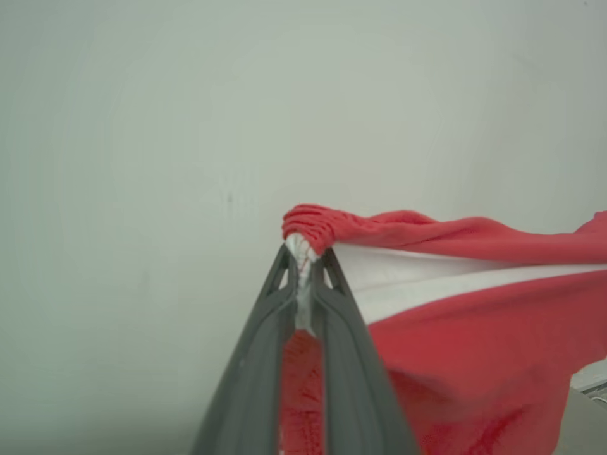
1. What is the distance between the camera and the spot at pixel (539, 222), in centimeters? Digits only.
54.5
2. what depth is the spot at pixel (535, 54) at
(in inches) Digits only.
16.5
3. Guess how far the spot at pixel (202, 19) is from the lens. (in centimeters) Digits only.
27.0
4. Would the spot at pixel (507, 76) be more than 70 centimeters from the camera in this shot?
No
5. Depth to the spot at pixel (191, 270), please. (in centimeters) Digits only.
34.6
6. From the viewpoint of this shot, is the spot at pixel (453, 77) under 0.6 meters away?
Yes
